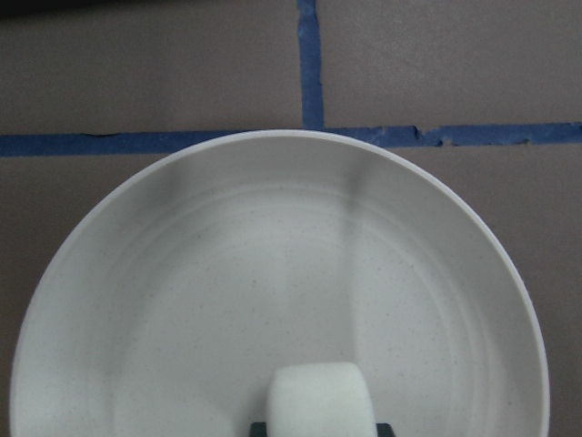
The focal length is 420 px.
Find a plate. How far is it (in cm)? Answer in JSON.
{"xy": [259, 252], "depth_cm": 18.4}
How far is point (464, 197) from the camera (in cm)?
19.4
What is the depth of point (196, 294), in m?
0.182
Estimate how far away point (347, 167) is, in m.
0.176
